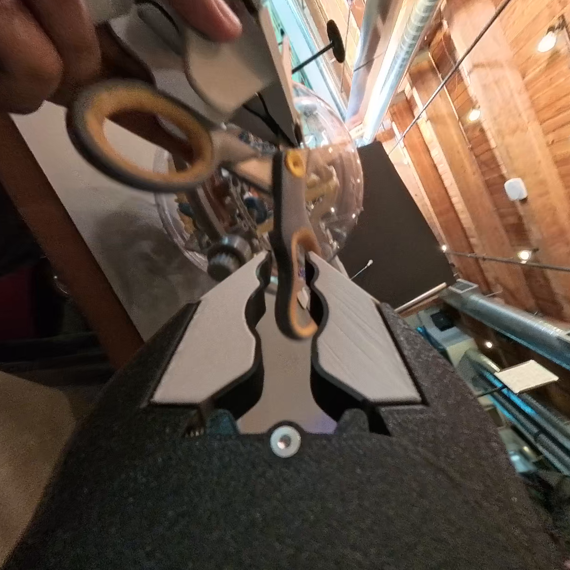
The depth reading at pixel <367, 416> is 2.4in.
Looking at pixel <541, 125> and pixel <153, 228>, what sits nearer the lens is pixel <153, 228>.
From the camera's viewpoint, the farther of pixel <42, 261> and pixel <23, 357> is pixel <42, 261>.
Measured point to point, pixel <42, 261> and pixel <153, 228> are 13.6in apart.
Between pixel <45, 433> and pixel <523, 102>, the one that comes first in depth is pixel <45, 433>.
